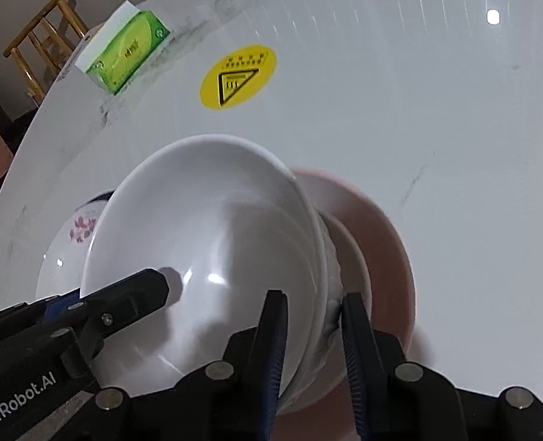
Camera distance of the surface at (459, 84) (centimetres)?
It's roughly 26.1 cm from the lens.
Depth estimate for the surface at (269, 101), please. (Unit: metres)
That's 0.347 m.
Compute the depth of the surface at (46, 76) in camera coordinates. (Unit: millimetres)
Approximately 1590 mm.
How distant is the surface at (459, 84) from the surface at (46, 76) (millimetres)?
They're about 2035 mm apart.
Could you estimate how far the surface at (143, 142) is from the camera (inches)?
It's about 16.5 in away.
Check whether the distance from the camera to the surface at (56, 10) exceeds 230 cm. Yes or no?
No
